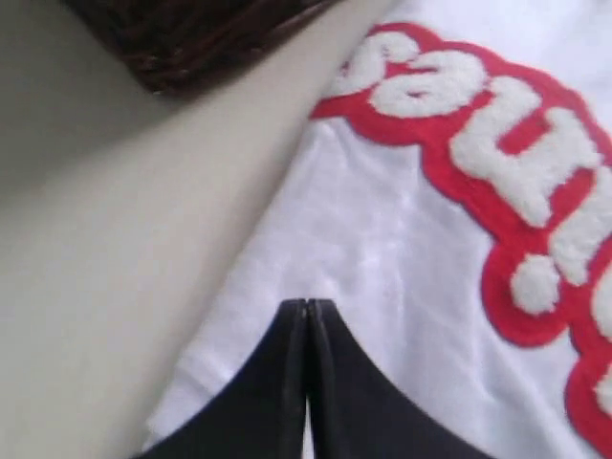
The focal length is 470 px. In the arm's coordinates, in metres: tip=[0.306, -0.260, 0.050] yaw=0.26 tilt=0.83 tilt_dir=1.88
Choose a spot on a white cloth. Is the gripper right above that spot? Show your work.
White cloth: at (358, 231)
Going straight down, the gripper lands at: (318, 375)
Error right in the image ≈ 0.017 m
Error up in the image ≈ 0.048 m
Image right, in the arm's axes = (cos(yaw), sin(yaw)) = (cos(0.26), sin(0.26)) = (0.966, 0.257)
Image up, in the arm's axes = (-sin(yaw), cos(yaw)) = (-0.257, 0.966)
Move = error right * image right + error up * image up = 0.017 * (0.966, 0.257) + 0.048 * (-0.257, 0.966) = (0.004, 0.051) m
Target = tip + move = (0.306, -0.260) + (0.004, 0.051) = (0.310, -0.209) m
Distance to move = sqrt(0.004^2 + 0.051^2) = 0.051 m
Lined up (within 0.02 m)? 0.051 >= 0.02, so no
